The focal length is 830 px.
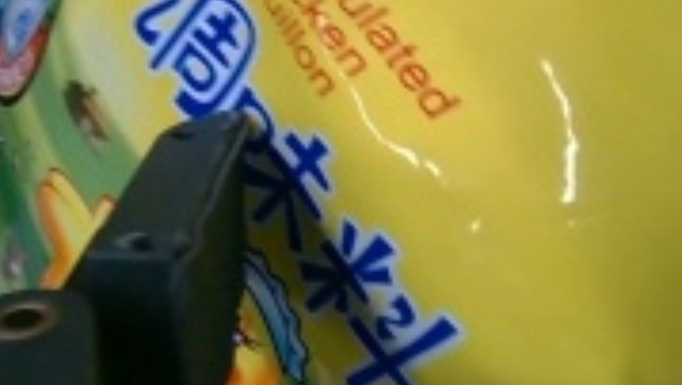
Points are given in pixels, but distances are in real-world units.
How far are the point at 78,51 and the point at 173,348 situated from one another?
0.07m

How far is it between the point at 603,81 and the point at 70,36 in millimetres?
87

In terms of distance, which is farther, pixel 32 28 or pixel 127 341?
pixel 32 28

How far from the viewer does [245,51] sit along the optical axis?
9.6 centimetres

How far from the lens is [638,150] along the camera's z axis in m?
0.08

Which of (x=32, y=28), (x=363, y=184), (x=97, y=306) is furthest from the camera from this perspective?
(x=32, y=28)

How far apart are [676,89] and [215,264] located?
0.158 feet

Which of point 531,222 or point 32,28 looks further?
point 32,28

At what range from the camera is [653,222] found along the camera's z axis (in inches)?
3.24

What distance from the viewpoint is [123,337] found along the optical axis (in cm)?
7.2

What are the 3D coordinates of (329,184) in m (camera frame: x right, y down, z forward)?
(-0.001, -0.001, 0.101)

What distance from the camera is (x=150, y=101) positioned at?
0.363ft

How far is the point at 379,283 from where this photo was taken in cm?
10.0

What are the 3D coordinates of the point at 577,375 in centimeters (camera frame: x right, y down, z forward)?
(2.4, 1.9, 8.7)

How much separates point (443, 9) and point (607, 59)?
17mm

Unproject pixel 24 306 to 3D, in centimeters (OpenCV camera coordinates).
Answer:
(-2.6, 0.9, 7.0)

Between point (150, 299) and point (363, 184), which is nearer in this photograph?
point (150, 299)

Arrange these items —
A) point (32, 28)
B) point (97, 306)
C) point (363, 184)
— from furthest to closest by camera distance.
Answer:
point (32, 28) > point (363, 184) > point (97, 306)

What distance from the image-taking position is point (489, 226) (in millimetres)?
85

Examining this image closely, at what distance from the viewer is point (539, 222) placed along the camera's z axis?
0.278ft

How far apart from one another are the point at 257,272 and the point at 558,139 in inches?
1.58

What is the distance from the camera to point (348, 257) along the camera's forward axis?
10.3 centimetres
